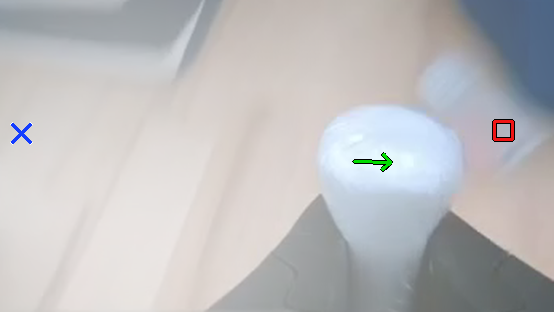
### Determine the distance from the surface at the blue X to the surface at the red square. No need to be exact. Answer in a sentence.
In the real scene, the surface at the blue X and the surface at the red square are separated by 10 in, point to point.

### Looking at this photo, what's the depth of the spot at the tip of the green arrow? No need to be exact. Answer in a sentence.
The spot at the tip of the green arrow is at a depth of 3 in.

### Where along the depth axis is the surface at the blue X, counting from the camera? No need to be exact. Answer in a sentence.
The depth at the surface at the blue X is 12 in.

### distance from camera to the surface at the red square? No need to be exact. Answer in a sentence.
In this image, the depth of the surface at the red square is roughly 10 in.

